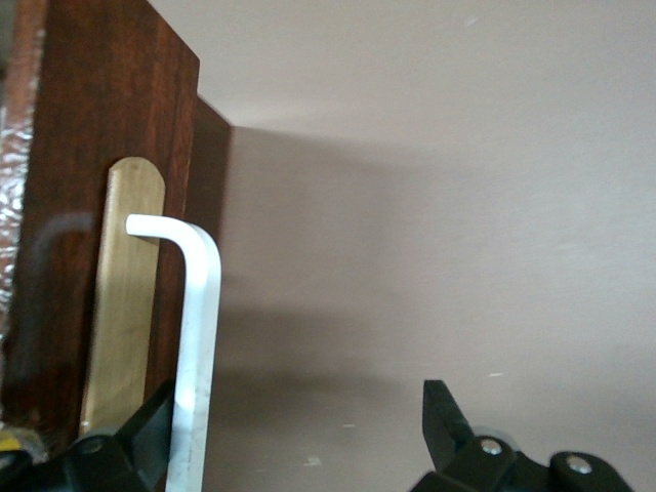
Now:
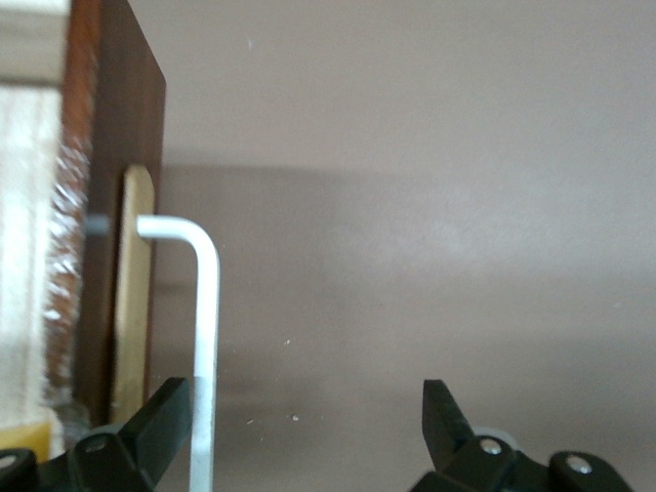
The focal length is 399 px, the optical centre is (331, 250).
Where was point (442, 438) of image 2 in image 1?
on the gripper
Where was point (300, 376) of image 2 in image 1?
[511, 419]
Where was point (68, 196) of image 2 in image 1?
moved
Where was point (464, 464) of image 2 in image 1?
on the gripper
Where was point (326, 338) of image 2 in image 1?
[546, 379]
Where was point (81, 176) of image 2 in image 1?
moved
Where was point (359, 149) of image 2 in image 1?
[605, 148]
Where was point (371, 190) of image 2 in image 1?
[619, 201]
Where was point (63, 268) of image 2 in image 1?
moved
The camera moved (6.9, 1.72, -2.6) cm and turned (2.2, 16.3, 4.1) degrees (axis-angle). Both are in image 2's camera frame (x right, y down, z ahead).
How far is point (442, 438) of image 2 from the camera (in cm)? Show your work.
Same point in image 1: it moves with the camera, so can't triangulate
Estimated depth ~ 12.4 cm
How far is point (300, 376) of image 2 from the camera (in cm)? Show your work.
Same point in image 1: (511, 419)
Lens distortion: small
Corrected for the turn = (511, 419) rotated by (-2.2, -16.3, -4.1) degrees = (400, 414)
Shift in x = 400 - 300 = 100 px
Pixels from centre = 400 - 331 = 69 px
Depth = (focal length * move right - pixels from centre * move ahead) / shift = (399 * 6.9 - 69 * (-2.6)) / 100 = (2753.1 - (-179.4)) / 100 = 2932.5 / 100 = 29.3 cm
